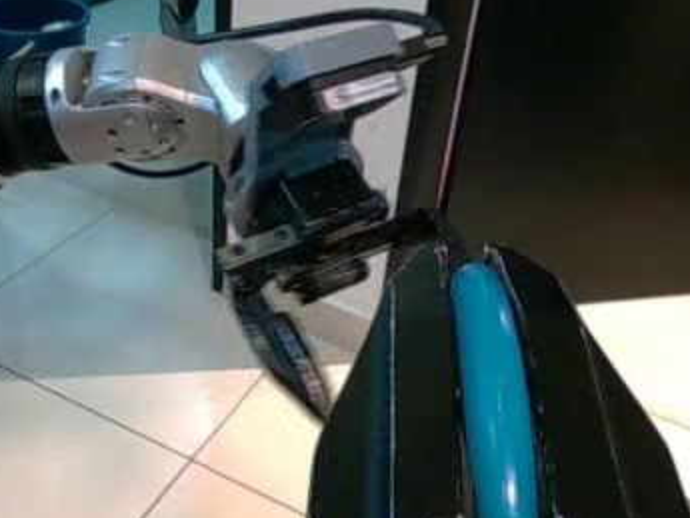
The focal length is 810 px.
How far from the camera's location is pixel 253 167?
363mm

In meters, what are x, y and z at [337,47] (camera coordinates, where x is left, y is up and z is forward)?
(0.003, 0.089, 0.332)

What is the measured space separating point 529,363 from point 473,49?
113.5 centimetres

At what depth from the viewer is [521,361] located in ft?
0.281

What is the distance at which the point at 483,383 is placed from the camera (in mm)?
82

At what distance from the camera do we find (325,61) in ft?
1.077

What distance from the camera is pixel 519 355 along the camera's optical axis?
0.086 m

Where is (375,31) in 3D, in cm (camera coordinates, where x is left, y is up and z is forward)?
(-1.3, 9.8, 34.0)

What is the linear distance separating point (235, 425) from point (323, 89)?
1058 mm

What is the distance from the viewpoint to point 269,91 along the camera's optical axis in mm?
338

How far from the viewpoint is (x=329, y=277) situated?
0.365 m

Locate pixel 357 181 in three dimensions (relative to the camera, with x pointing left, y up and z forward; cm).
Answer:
(-0.6, 3.6, 36.4)

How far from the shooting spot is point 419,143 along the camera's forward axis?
117.6cm

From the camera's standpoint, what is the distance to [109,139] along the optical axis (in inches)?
16.44
